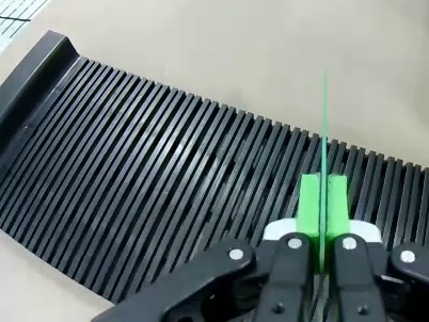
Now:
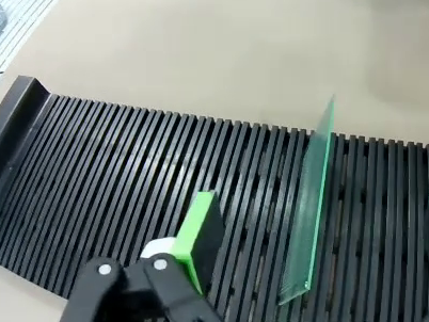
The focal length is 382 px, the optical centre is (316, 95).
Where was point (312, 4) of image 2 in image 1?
[362, 14]
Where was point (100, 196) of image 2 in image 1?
[124, 174]
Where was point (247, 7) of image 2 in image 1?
[296, 4]
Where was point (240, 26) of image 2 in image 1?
[288, 22]
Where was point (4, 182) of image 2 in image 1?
[17, 141]
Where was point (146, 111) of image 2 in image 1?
[183, 94]
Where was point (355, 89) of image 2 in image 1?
[396, 108]
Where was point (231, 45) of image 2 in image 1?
[276, 40]
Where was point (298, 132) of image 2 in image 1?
[338, 144]
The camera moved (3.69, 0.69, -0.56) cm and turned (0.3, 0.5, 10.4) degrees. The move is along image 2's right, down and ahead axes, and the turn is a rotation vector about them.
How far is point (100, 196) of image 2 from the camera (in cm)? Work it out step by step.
In image 1: (124, 174)
Lens distortion: too large to triangulate
Depth ≈ 25.9 cm
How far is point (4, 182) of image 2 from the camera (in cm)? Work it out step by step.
In image 1: (17, 141)
Lens distortion: too large to triangulate
Depth ≈ 25.5 cm
